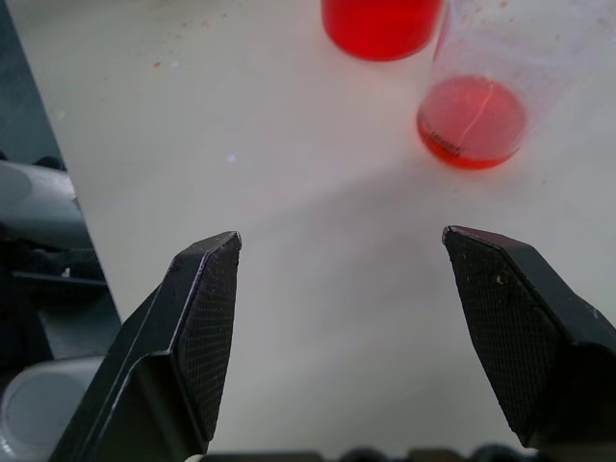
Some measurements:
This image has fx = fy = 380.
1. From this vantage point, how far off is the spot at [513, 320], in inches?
2.8
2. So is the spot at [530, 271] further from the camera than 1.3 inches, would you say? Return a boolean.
true
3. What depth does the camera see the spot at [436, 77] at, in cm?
18.8
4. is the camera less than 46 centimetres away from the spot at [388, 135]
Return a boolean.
true
